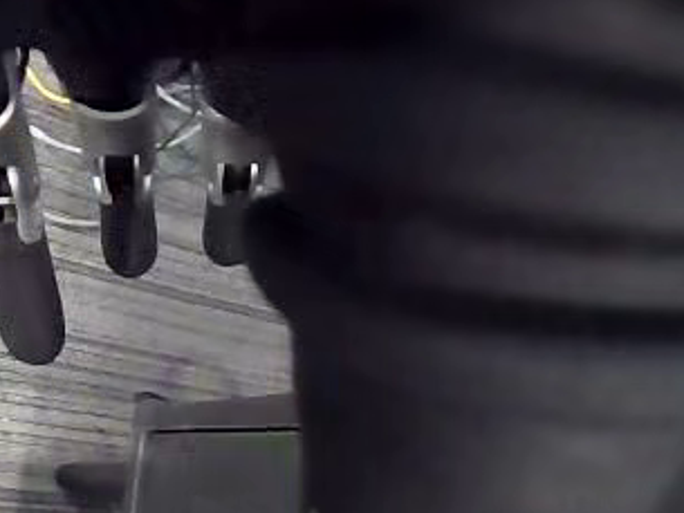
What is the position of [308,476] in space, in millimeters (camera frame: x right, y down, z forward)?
(-3, 23, 71)

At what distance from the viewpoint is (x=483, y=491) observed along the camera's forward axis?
0.062 m

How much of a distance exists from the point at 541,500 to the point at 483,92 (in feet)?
0.116

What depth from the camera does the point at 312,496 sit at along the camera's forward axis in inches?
2.81

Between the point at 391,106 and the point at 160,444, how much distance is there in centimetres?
36.0

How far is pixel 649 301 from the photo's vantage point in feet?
0.191

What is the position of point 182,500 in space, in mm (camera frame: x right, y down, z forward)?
(-83, 130, 341)

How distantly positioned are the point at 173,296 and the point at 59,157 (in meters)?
0.169

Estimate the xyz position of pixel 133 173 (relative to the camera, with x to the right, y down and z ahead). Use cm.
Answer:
(-5.0, -2.0, 16.0)

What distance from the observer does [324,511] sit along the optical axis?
0.070 m

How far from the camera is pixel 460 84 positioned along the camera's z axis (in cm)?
5.3

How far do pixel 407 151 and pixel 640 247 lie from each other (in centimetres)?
1.9

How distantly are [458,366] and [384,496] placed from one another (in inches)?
0.67

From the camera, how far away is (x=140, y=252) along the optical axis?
0.178 metres

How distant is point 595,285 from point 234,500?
279 mm

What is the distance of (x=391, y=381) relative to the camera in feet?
0.196

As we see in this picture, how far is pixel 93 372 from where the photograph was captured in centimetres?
58.4

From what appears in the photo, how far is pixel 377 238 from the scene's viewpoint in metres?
0.058
